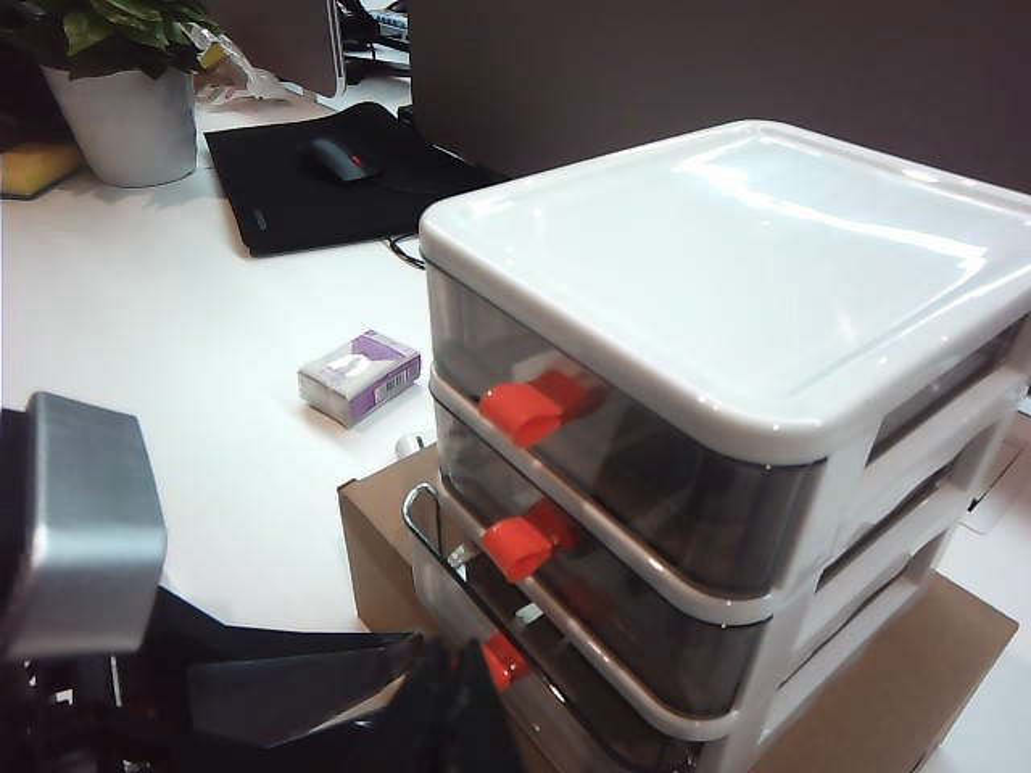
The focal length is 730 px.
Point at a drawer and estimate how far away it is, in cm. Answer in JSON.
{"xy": [725, 274], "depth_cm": 18.9}
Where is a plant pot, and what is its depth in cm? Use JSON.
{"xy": [128, 113], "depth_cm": 80.0}
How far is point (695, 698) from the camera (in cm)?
19.4
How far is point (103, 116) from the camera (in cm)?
79.8
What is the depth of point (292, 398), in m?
0.55
